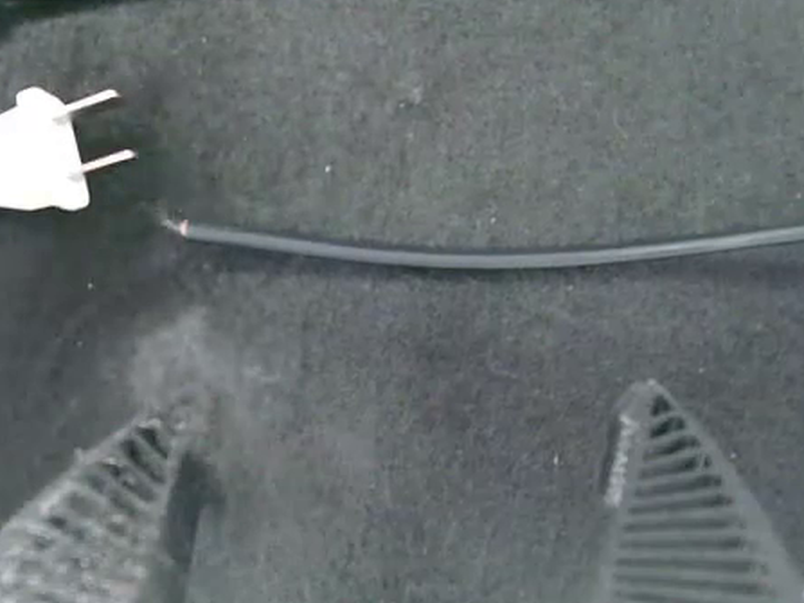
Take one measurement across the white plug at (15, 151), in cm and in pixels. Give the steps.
Real size ≈ 2.0 cm
Edges: (13, 108), (19, 208)
Size in the image = √((19 - 13)² + (208 - 108)²) = 100 px
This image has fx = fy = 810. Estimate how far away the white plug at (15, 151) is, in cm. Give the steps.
Depth = focal length × real size / size in the image = 810 × 2.0 / 100 = 16.2 cm
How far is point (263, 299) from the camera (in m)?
0.167
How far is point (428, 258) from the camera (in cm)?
16.4
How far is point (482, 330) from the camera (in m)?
0.161
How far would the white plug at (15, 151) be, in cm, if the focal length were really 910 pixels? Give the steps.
Depth = focal length × real size / size in the image = 910 × 2.0 / 100 = 18.2 cm
